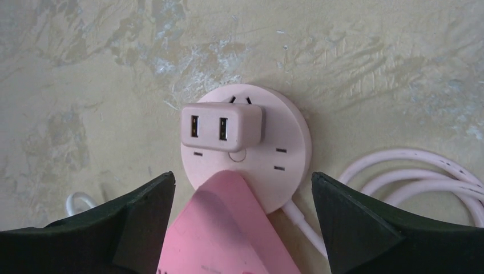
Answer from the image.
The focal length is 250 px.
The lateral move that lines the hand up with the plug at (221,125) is 1.3 cm left.
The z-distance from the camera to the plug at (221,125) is 14.6 cm.
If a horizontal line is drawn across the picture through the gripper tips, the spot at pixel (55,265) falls below it.
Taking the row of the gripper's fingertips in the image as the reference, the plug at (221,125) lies above it.
